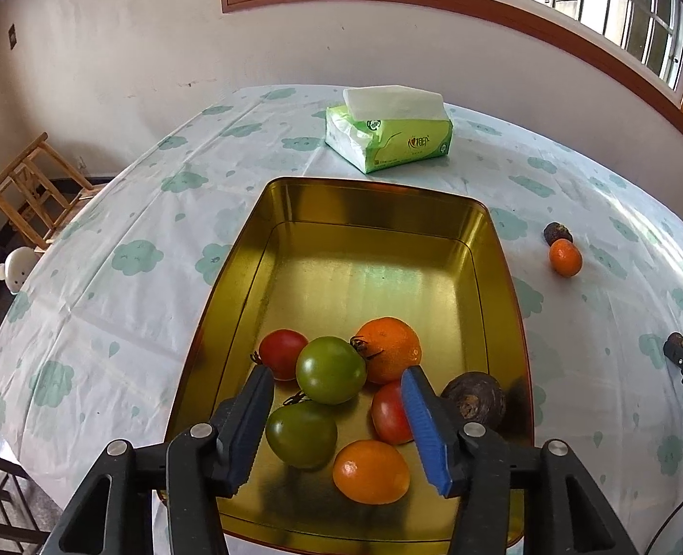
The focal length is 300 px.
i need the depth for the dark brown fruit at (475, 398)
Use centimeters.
14.3cm
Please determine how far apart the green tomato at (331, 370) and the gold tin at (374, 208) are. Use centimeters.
14.6cm
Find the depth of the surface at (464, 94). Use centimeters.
64.6cm
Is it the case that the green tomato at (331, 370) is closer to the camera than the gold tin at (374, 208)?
yes
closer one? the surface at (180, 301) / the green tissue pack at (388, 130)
the surface at (180, 301)
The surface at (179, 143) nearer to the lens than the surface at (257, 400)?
no
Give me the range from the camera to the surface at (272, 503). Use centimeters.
12.9cm
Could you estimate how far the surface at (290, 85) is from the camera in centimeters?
53.4cm
